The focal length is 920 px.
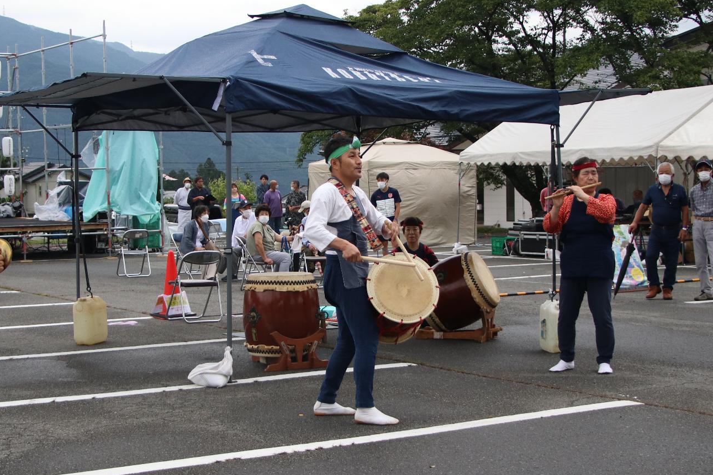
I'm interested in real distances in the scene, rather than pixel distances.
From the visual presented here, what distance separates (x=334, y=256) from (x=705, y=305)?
26.2 feet

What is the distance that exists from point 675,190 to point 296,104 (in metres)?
7.56

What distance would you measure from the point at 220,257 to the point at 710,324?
18.9 ft

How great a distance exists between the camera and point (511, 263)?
1949 cm

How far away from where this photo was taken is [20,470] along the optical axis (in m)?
5.10

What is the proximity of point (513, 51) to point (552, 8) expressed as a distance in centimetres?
184

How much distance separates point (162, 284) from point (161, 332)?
18.7ft

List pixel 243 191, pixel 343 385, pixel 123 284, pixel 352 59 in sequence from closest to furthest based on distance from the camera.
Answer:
pixel 343 385
pixel 352 59
pixel 123 284
pixel 243 191

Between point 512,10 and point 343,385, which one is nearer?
point 343,385

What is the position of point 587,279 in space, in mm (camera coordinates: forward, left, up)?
(7813, -1944, -352)

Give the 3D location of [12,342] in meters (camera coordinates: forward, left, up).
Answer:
(9.72, 3.72, -1.13)

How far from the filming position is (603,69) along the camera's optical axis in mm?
30715

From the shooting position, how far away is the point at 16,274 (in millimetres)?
18462

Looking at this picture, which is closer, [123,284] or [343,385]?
[343,385]

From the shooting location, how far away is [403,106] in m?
8.74

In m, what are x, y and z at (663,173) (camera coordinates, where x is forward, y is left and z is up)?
(13.86, -4.55, 0.95)

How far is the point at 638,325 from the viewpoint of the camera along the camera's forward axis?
35.3 feet

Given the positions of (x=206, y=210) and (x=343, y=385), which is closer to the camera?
(x=343, y=385)

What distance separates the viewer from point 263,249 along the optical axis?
41.8 ft

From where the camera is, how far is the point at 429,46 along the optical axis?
27.9 metres

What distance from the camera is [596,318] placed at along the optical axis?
7906 millimetres

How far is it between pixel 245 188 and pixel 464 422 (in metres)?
40.6

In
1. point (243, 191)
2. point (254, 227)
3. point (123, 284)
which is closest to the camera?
point (254, 227)
